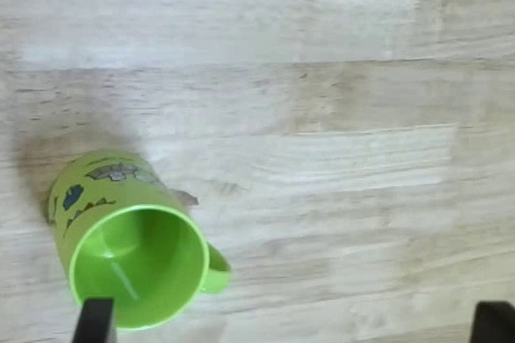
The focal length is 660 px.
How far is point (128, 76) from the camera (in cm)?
43.5
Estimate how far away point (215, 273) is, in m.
0.429
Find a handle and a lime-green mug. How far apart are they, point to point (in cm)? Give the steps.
Handle: at (216, 281), depth ≈ 43.4 cm
Lime-green mug: at (139, 256), depth ≈ 47.2 cm
Difference across the image ≈ 5.4 cm
Depth difference = 47.2 − 43.4 = 3.8 cm
Straight-line distance = √(difference across the image² + depth difference²) = √(5.4² + 3.8²) = 6.6 cm
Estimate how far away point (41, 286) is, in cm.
48.6
